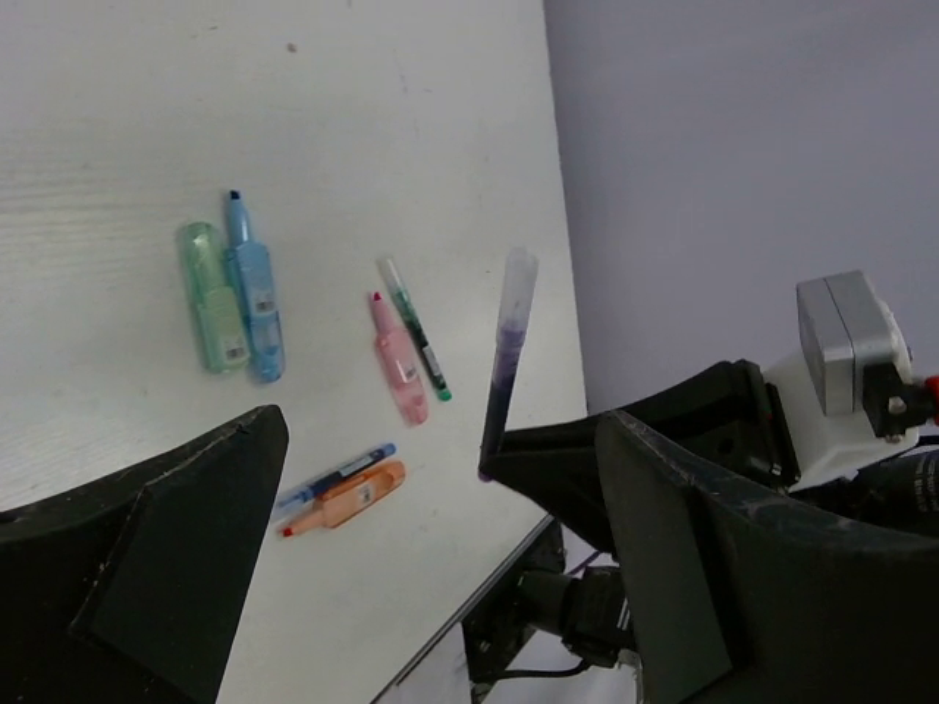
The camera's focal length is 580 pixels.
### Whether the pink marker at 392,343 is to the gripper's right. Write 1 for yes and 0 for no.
0

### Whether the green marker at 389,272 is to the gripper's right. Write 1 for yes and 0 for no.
0

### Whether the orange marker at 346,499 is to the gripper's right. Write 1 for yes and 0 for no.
0

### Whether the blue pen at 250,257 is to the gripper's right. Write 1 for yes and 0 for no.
0

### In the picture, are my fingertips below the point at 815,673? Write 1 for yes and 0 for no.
0.

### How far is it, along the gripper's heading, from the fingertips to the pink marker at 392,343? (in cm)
20.7 centimeters.

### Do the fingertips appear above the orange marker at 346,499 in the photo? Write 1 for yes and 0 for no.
1.

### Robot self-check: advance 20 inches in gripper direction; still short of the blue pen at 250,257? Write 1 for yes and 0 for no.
0

